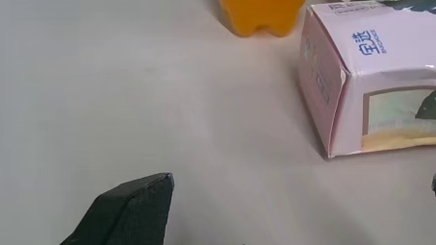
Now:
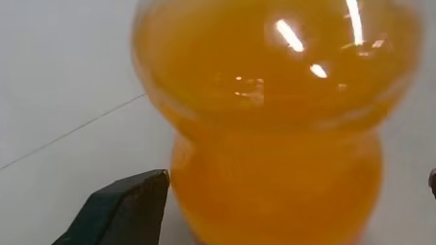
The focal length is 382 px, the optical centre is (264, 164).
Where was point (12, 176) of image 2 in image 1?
out of view
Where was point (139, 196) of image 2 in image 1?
on the gripper
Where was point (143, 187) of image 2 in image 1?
on the gripper
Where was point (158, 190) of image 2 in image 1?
on the gripper
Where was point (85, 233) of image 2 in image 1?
on the gripper
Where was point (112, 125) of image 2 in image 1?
out of view
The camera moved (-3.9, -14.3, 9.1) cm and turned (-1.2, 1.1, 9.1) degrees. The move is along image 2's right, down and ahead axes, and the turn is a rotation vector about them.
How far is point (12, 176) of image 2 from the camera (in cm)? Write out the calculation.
Match in image 1: out of view, so can't triangulate
Estimated depth ≈ 19.9 cm
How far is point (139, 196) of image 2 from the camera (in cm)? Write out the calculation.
Match in image 1: it moves with the camera, so can't triangulate
Estimated depth ≈ 8.1 cm
